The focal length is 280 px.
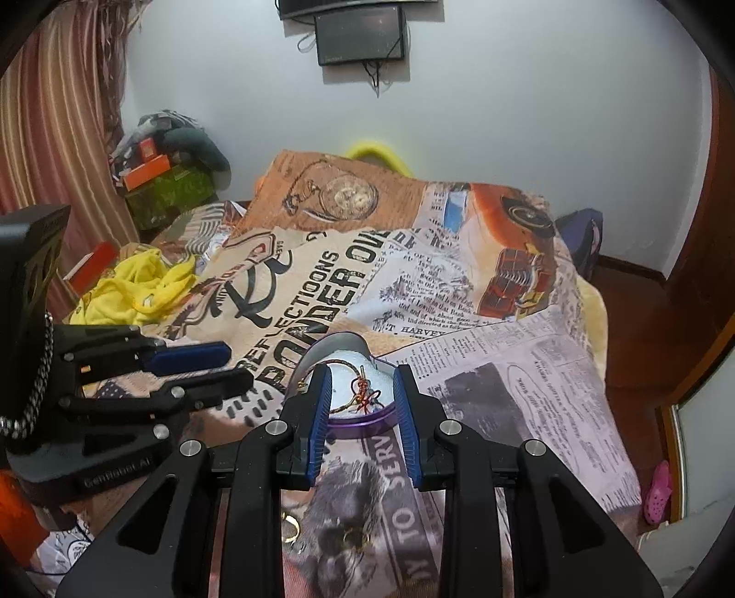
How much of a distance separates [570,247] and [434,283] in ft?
3.681

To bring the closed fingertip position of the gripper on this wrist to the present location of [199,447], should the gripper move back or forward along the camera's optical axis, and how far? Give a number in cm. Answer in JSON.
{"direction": "back", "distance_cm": 6.5}

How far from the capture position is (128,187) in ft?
3.457

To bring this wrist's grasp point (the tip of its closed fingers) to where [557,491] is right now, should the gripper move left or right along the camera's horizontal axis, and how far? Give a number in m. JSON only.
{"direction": "right", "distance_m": 0.050}

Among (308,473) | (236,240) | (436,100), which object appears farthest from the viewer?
(436,100)

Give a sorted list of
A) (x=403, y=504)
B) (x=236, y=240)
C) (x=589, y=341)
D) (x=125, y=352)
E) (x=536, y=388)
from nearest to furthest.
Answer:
(x=125, y=352)
(x=403, y=504)
(x=536, y=388)
(x=589, y=341)
(x=236, y=240)

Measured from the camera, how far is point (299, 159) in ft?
2.120

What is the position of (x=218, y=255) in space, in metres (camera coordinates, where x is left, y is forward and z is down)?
(0.317, 0.587, -0.112)

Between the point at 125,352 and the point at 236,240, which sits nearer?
the point at 125,352

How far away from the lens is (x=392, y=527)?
0.504 ft

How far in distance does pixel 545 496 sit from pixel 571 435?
209 millimetres

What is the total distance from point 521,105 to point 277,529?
148.4 centimetres

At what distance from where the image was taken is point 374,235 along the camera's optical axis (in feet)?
1.357

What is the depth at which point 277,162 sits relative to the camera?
2.162 ft

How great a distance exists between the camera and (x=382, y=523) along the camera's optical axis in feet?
0.517

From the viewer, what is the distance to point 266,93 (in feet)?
3.718

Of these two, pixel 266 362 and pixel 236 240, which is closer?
pixel 266 362

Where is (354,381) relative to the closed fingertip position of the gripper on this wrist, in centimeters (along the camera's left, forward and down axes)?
(0.4, 10.8, 2.9)

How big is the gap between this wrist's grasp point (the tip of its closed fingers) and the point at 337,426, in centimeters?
9.7

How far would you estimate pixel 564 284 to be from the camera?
373mm

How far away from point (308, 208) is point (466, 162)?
1015mm

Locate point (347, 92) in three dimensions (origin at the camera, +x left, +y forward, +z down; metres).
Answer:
(0.050, 1.080, -1.006)

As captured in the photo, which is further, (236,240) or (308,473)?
(236,240)

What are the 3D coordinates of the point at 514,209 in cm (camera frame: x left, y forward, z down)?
(-36.9, 57.0, -22.3)

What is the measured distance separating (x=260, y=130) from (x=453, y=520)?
5.561 feet

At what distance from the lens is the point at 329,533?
15.4 cm

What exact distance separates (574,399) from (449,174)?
1299 millimetres
